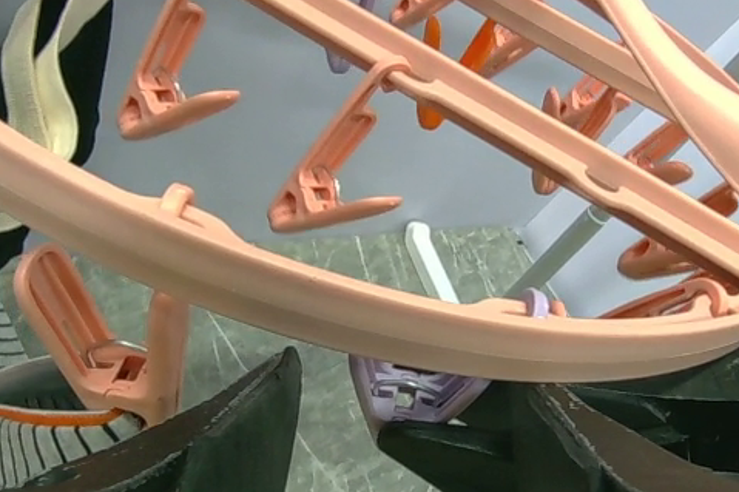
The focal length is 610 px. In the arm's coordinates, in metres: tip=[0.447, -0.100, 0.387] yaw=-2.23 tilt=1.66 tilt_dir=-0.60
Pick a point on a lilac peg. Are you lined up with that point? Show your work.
Lilac peg: pixel (423, 384)
Going straight down, the gripper lands at: (394, 376)
Error right in the picture ~ 0.008 m
Error up in the picture ~ 0.000 m
Picture right, in the arm's axes = (cos(yaw), sin(yaw)) = (cos(-2.23), sin(-2.23)) = (-0.612, -0.790)
Picture up, in the arm's axes = (-sin(yaw), cos(yaw)) = (0.790, -0.612)
Move = error right * picture right + error up * picture up = 0.008 * (-0.612, -0.790) + 0.000 * (0.790, -0.612) = (-0.005, -0.006) m
Target = tip + move = (0.447, -0.100) + (-0.005, -0.006) = (0.442, -0.106) m
Length of the move = sqrt((-0.005)**2 + (-0.006)**2) = 0.008 m
Lined up (within 0.02 m)? 0.008 < 0.02, so yes
